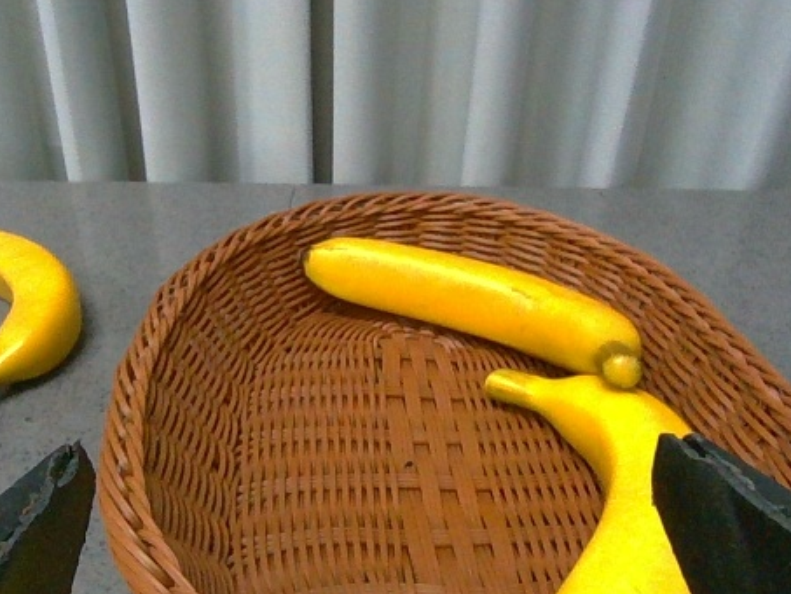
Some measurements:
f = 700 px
The fingertips would draw even with the straight banana located at (470, 301) after a forward move of 24.2 centimeters.
To grasp the curved banana located at (610, 573), the jaws have to slide right.
To be in line with the straight banana located at (470, 301), the fingertips should slide 8.3 centimeters to the right.
The z-distance from the camera to the curved banana located at (610, 573) is 21.6 centimeters.
